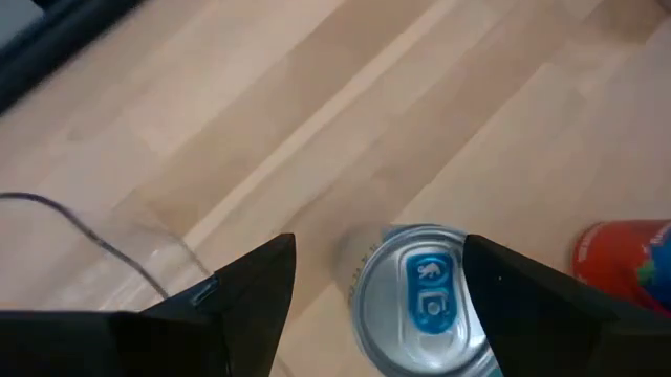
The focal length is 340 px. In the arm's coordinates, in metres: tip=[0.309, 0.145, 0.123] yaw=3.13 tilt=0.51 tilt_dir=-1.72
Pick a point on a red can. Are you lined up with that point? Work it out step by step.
Red can: pixel (623, 247)
Spot straight below the gripper: (340, 249)
Gap right in the picture: about 0.176 m
Gap up in the picture: about -0.001 m
Picture right, in the arm's axes = (cos(yaw), sin(yaw)) = (cos(3.13), sin(3.13)) = (-1.000, 0.012)
Picture up, in the arm's axes = (-sin(yaw), cos(yaw)) = (-0.012, -1.000)
Move = gap right * picture right + gap up * picture up = 0.176 * (-1.000, 0.012) + (-0.001) * (-0.012, -1.000) = (-0.176, 0.003) m
Goal = tip + move = (0.309, 0.145) + (-0.176, 0.003) = (0.133, 0.148) m
Length of the move = sqrt((-0.176)^2 + 0.003^2) = 0.176 m
Lined up (within 0.02 m)? 0.176 >= 0.02, so no
